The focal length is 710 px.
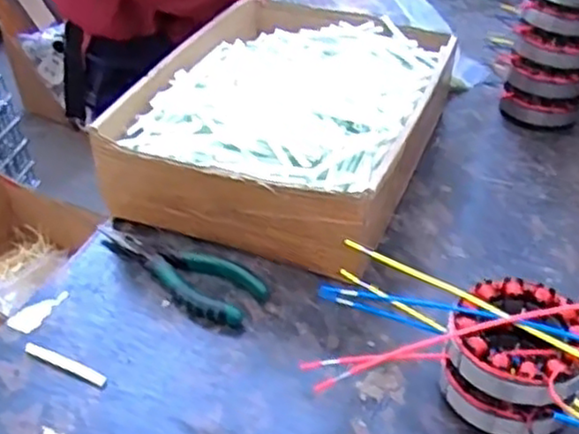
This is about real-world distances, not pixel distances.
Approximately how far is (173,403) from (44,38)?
77.0 cm

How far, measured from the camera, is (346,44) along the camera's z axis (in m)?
0.736

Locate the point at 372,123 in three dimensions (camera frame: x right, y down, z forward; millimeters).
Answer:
(71, -80, 604)

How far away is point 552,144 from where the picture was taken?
2.360 ft

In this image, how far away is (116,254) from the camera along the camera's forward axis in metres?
0.580

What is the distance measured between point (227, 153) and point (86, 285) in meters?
0.153

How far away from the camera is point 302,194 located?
511mm

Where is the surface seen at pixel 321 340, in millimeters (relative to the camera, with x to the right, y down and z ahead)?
(23, 89, 509)

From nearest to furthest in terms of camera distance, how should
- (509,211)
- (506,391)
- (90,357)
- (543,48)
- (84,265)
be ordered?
(506,391) < (90,357) < (84,265) < (509,211) < (543,48)

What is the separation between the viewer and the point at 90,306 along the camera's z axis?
54.1cm

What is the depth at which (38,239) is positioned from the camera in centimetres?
115.9

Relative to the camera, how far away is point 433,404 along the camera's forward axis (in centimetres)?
46.9

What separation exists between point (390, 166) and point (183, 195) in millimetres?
166

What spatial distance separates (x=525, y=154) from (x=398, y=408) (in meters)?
0.348

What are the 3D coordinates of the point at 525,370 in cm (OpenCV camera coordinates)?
(13.9, 9.0, 41.4)

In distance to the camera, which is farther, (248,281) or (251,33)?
(251,33)

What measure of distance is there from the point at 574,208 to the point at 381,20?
281mm

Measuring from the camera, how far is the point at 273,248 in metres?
0.553

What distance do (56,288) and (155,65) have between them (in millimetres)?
225

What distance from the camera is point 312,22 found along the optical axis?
29.81 inches

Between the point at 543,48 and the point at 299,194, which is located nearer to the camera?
the point at 299,194

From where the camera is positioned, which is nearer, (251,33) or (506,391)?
(506,391)

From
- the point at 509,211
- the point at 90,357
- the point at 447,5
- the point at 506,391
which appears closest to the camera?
the point at 506,391
